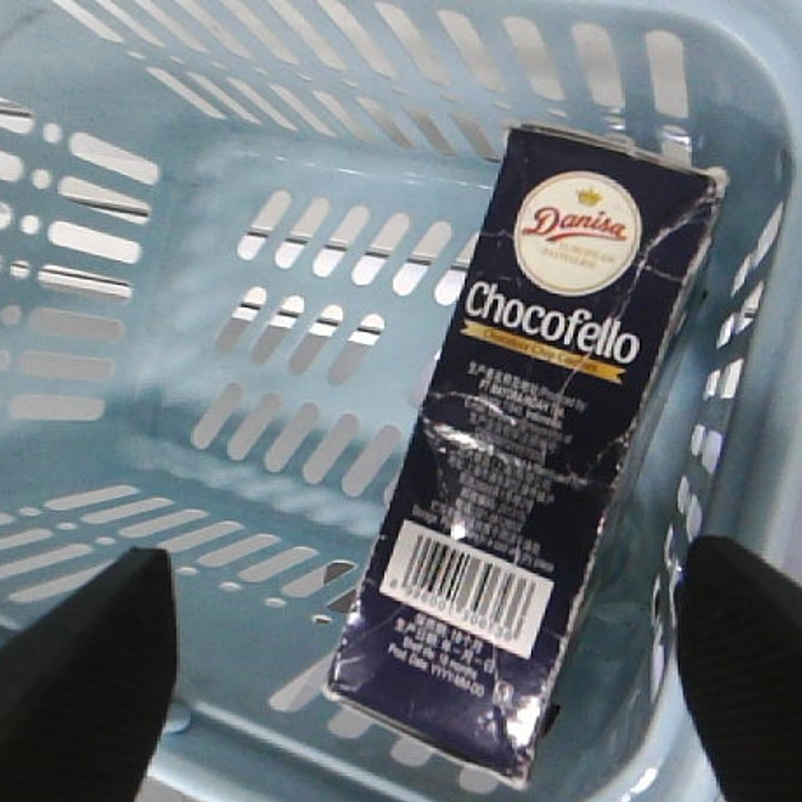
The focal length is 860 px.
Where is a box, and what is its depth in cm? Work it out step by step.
Location: (537, 421)
Edge pixels: (425, 741), (622, 151)
Apparent size = sqrt((622 - 425)^2 + (741 - 151)^2) = 622 px
True size: about 11.9 cm
Depth = focal length * true size / apparent size = 860 * 11.9 / 622 = 16.5 cm
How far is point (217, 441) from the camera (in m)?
0.36
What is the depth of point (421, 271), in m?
0.34
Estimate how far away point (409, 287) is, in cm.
33.7
